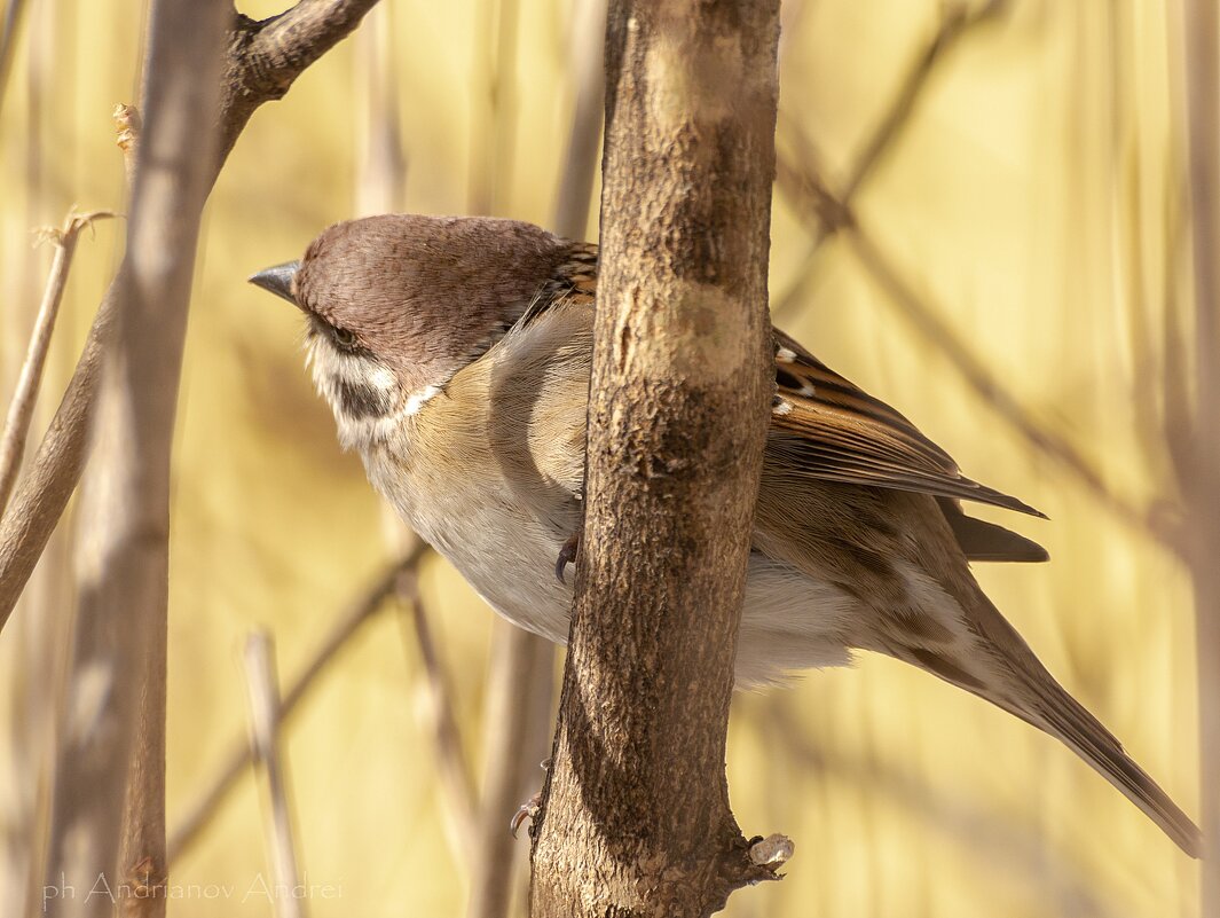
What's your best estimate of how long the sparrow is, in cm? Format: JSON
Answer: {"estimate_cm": 13.2}
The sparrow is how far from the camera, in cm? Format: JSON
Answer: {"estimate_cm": 22.2}
